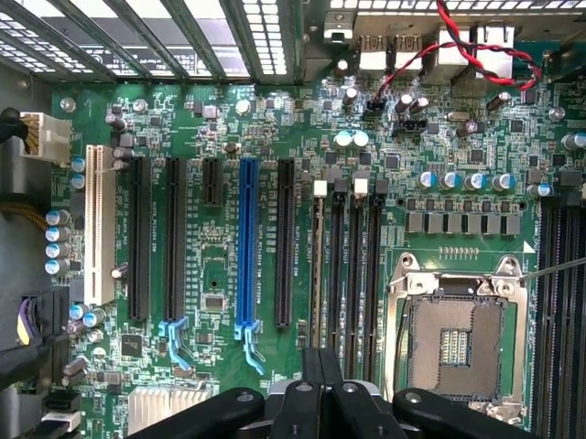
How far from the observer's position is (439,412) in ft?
0.314

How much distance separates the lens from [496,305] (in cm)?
19.8

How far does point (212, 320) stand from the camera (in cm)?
20.6

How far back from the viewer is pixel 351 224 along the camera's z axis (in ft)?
0.653

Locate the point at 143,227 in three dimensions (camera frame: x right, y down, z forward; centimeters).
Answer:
(-8.4, 0.2, 20.3)

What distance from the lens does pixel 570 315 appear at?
0.641 ft

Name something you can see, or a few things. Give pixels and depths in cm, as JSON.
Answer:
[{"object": "open processor socket", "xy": [456, 338], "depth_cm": 19.9}]

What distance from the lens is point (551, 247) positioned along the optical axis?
0.641 feet

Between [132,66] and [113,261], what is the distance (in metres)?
0.106

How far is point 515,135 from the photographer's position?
197 mm

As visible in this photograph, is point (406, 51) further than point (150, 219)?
No

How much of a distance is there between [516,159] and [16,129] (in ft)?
0.820

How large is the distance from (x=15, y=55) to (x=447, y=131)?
222mm

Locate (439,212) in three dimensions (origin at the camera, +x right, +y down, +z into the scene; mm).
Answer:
(82, -6, 198)

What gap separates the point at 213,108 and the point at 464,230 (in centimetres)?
15.4

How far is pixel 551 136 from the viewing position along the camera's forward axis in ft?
0.642

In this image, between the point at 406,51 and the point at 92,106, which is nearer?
the point at 406,51
